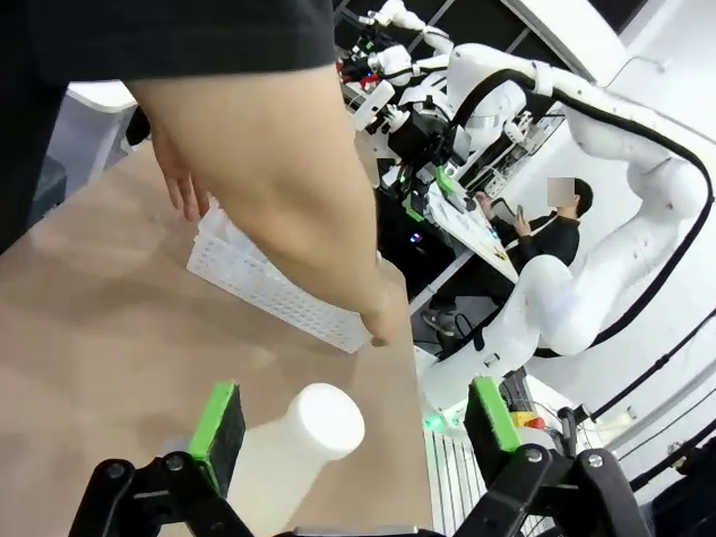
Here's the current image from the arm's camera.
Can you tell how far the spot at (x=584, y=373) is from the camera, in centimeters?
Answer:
~248.1 centimeters
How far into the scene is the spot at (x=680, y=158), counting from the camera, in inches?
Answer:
~20.6 inches
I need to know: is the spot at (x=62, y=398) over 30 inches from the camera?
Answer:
No
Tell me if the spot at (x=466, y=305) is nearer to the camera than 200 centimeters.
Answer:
No
